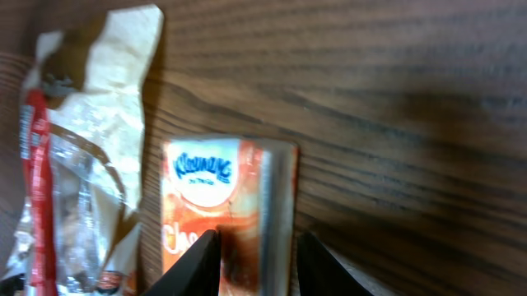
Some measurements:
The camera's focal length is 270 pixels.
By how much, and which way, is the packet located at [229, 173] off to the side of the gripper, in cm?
1.1 cm to the left

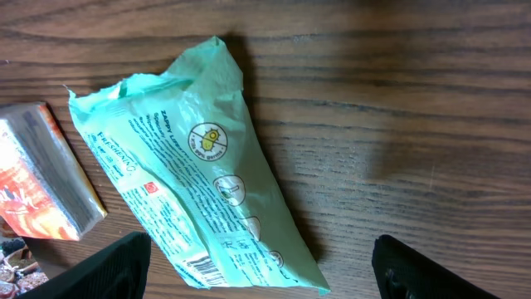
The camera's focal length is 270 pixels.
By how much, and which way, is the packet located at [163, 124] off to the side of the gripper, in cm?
3.3 cm to the left

